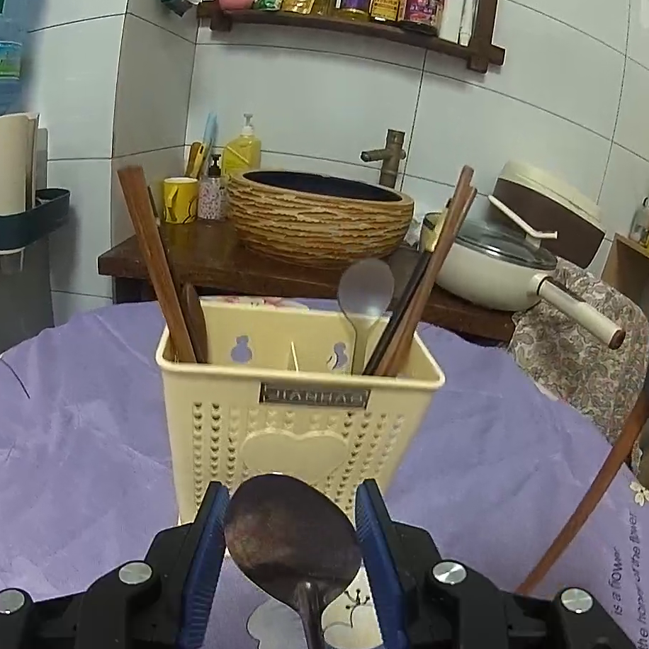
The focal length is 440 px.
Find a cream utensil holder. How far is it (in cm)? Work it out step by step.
Location: (274, 399)
Edge pixels: (166, 412), (429, 401)
Span in the image = √((429 − 166)² + (412 − 401)²) = 263 px
Real span ≈ 13.1 cm
Distance from the camera = focal length × real span ÷ span in the image = 440 × 13.1 ÷ 263 = 21.9 cm
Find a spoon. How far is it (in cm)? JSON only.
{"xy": [290, 540], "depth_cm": 11.5}
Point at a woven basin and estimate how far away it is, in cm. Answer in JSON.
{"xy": [314, 220], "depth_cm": 70.3}
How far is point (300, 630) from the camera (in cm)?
23.8
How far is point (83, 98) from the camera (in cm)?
62.8
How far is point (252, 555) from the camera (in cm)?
11.2
